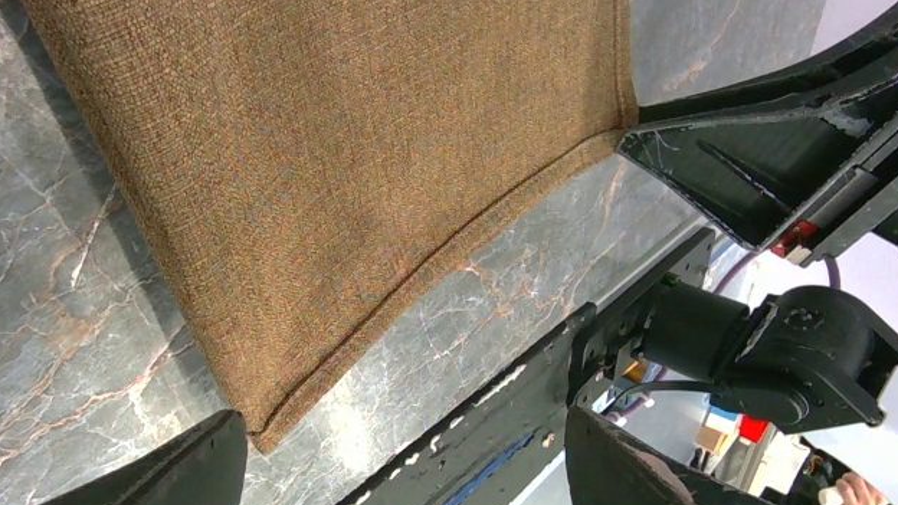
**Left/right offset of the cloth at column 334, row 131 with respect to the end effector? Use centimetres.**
Best guess: 2 centimeters left.

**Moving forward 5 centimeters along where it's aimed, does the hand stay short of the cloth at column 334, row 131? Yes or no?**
Yes

